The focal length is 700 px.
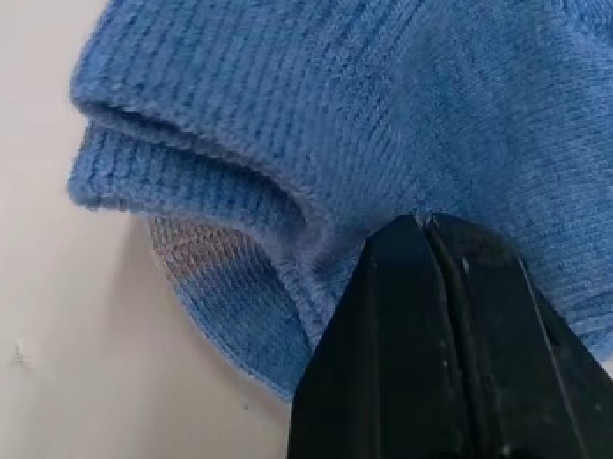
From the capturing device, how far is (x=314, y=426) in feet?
0.21

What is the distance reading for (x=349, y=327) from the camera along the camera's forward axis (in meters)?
0.07

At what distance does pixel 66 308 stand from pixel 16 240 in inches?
0.61

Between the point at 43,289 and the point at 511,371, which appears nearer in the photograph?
the point at 511,371

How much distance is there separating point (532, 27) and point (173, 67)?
2.10 inches

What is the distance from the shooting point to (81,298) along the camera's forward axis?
121 mm

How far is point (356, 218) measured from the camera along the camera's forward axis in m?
0.08

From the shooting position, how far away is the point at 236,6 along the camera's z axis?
0.252ft

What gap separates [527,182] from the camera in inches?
3.61

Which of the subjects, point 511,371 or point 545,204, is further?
point 545,204

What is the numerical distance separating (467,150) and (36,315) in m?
0.08

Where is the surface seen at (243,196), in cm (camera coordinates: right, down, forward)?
(-0.7, -0.4, 7.6)

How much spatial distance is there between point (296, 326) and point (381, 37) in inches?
1.56

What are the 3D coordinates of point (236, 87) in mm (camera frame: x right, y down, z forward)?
(-7, -15, 72)

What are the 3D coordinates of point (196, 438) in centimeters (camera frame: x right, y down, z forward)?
(-1.7, 3.2, 11.2)

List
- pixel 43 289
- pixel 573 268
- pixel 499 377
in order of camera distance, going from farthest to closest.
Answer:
pixel 43 289 → pixel 573 268 → pixel 499 377

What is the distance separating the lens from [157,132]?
2.68 inches

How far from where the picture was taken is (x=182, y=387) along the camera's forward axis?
0.11m

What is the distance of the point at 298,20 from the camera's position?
8.3cm

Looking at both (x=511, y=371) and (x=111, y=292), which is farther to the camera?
(x=111, y=292)

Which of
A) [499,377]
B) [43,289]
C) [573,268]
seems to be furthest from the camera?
[43,289]

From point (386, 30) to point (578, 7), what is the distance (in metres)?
0.03

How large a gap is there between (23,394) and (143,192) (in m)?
0.07
